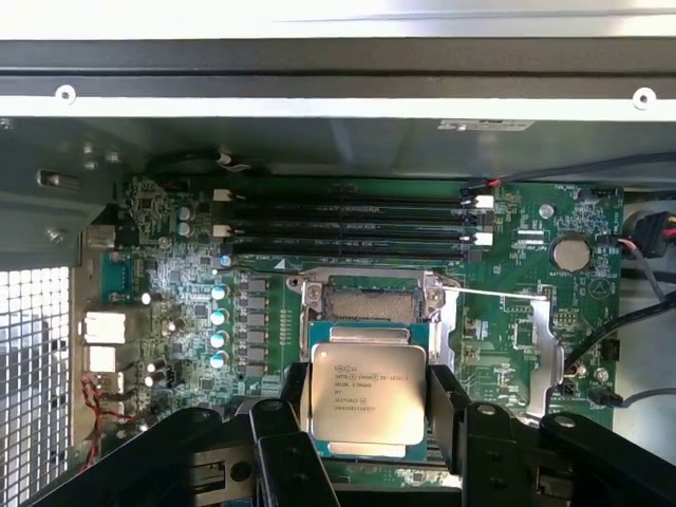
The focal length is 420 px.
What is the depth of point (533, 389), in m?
0.20
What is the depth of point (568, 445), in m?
0.09
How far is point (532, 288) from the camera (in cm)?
24.6
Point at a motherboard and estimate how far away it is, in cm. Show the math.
Position in the image: (247, 271)
Opposite edges: (100, 298), (618, 300)
Size in the image = √((618 - 100)² + (300 - 298)²) = 518 px
Real size ≈ 31.0 cm
Distance = focal length × real size / size in the image = 420 × 31.0 / 518 = 25.1 cm
